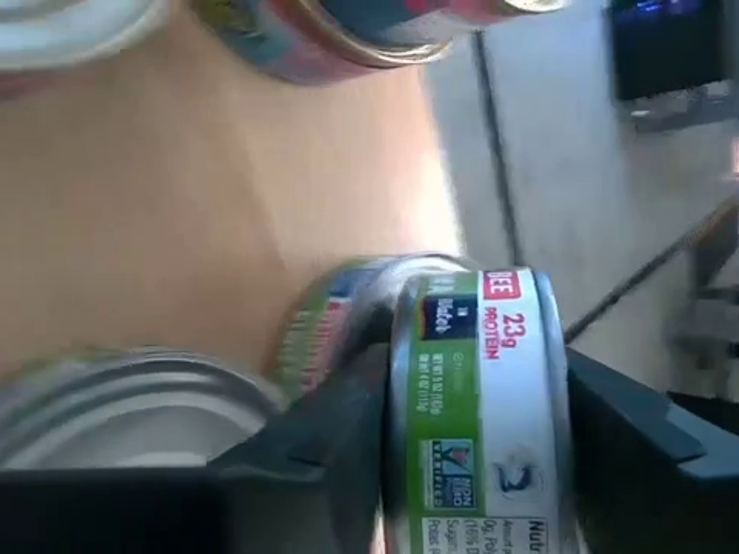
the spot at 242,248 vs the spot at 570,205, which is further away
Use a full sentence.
In terms of distance to the camera, between the spot at 242,248 and the spot at 570,205 the larger belongs to the spot at 570,205.
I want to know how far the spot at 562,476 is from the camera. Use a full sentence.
In this image, the depth of the spot at 562,476 is roughly 8 cm.
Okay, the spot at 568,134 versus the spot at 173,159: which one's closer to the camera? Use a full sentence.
Comparing how far the spot at 568,134 and the spot at 173,159 are from the camera, the nearer is the spot at 173,159.
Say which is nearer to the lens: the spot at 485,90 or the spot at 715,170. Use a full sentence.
Checking the spot at 485,90 against the spot at 715,170, the one with less depth is the spot at 485,90.
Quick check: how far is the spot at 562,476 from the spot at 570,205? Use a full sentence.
The 3D distance between the spot at 562,476 and the spot at 570,205 comes to 217 cm.
